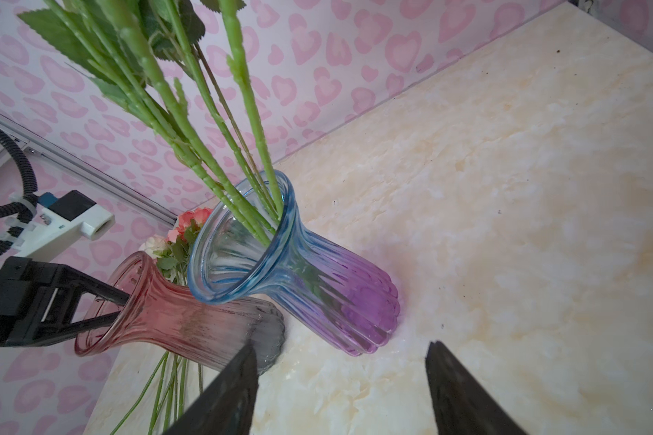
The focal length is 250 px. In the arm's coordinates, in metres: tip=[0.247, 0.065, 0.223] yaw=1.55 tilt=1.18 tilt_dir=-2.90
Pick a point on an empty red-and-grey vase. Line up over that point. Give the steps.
Empty red-and-grey vase: pixel (173, 315)
Where the gripper would land: (454, 390)
Gap right in the image ≈ -0.243 m
Gap up in the image ≈ 0.065 m
Image right, in the arm's axes = (cos(yaw), sin(yaw)) = (cos(1.55), sin(1.55)) = (0.021, 1.000)
Image up, in the arm's axes = (-sin(yaw), cos(yaw)) = (-1.000, 0.021)
Move = gap right × image right + gap up × image up = -0.243 × (0.021, 1.000) + 0.065 × (-1.000, 0.021) = (-0.070, -0.242) m
Target = tip + move = (0.247, 0.065) + (-0.070, -0.242) = (0.177, -0.177) m
Length of the move = √((-0.070)² + (-0.242)²) = 0.252 m
Lined up before moving (within 0.02 m)? 0.252 ≥ 0.02, so no
